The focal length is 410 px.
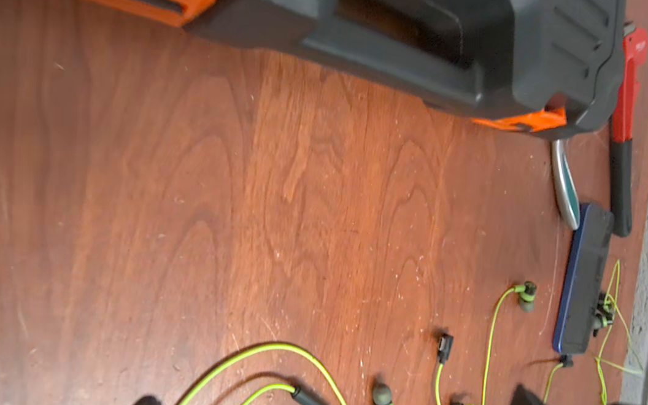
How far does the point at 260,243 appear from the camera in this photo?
0.21 metres

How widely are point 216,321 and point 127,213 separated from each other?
6.4 cm

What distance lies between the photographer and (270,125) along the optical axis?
8.21 inches

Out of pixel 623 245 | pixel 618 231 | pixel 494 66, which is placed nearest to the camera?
pixel 494 66

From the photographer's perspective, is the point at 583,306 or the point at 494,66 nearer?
the point at 494,66

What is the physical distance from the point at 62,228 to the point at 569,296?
429 millimetres

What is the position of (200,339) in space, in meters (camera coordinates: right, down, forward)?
(-0.058, 0.060, 0.202)

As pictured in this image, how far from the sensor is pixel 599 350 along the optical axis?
498 mm

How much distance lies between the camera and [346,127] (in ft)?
0.77

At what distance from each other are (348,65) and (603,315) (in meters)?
0.47

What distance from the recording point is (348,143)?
0.24 meters

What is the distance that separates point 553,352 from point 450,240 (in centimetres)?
21.4

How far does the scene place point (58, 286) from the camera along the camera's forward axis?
0.17m

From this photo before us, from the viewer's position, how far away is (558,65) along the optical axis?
213mm

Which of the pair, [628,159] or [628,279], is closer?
[628,159]

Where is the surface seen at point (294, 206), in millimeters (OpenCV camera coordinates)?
(-15, 1, 222)

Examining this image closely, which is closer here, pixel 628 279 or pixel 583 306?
pixel 583 306

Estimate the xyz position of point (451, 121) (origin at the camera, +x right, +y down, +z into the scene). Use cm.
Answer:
(9.1, -5.5, 28.9)

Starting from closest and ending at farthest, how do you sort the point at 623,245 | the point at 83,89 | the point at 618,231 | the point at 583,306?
the point at 83,89 < the point at 583,306 < the point at 618,231 < the point at 623,245

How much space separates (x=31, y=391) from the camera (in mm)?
166

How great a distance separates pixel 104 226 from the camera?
0.564 ft

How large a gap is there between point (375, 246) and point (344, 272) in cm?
2.6

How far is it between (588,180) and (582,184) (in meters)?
0.02
